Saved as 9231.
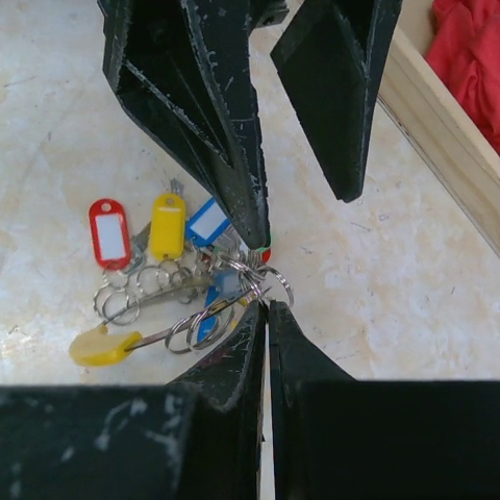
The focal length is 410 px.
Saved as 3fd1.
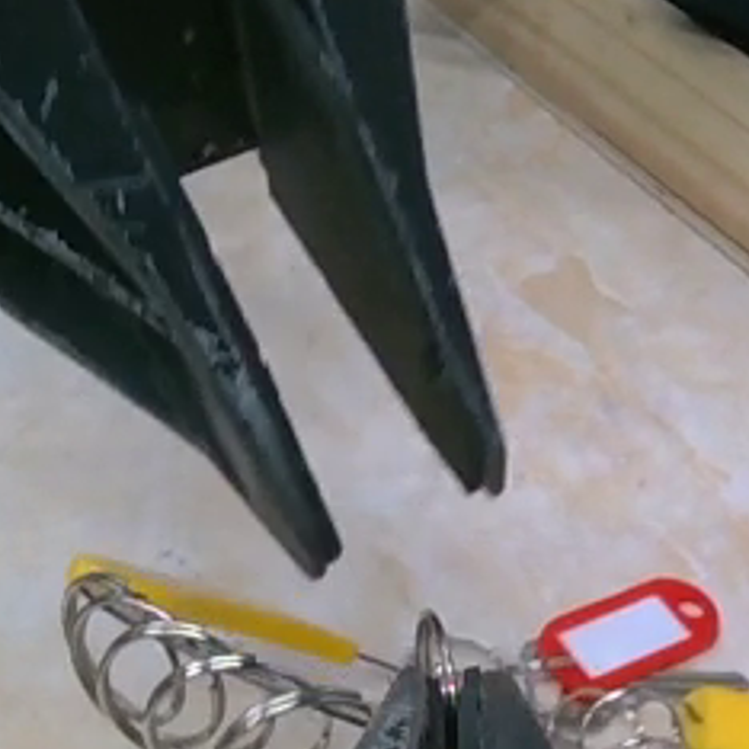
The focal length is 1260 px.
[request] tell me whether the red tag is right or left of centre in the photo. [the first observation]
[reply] left
